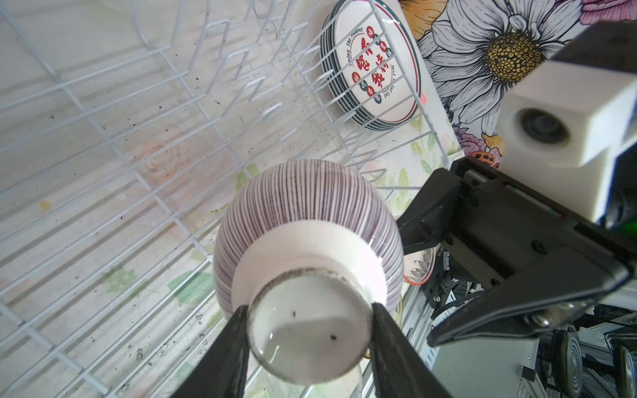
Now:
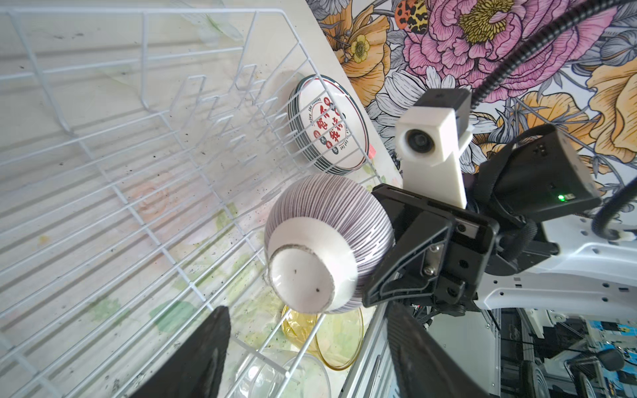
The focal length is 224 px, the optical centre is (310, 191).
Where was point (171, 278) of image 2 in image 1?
[188, 249]
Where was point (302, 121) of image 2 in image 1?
[338, 59]
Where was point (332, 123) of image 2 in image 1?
[376, 62]
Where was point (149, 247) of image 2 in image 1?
[162, 214]
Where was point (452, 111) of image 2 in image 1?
moved
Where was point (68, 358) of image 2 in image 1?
[88, 328]
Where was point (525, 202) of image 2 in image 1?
moved
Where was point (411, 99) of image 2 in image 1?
[482, 26]
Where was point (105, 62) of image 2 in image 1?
out of view
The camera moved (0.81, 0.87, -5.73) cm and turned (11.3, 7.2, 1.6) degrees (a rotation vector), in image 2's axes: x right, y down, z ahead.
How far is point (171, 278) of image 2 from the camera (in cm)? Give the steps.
Match in image 1: (188, 249)
Lens distortion: small
Corrected for the turn = (188, 249) rotated by (-11.3, -7.2, -1.6) degrees = (139, 312)
Disparity in y = 312 − 278 = 34 px
Pixels from centre = 312 − 191 = 121 px
Depth = (focal length × move down − pixels from centre × move ahead) ÷ disparity = (224 × 0.87 − 121 × (-5.73)) ÷ 34 = (194.88 − (-693.33)) ÷ 34 = 888.21 ÷ 34 = 26.1 cm
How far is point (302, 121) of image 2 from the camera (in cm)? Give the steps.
Match in image 1: (338, 59)
Lens distortion: small, but non-square pixels can throw off triangulation
Estimated depth ≈ 39.7 cm
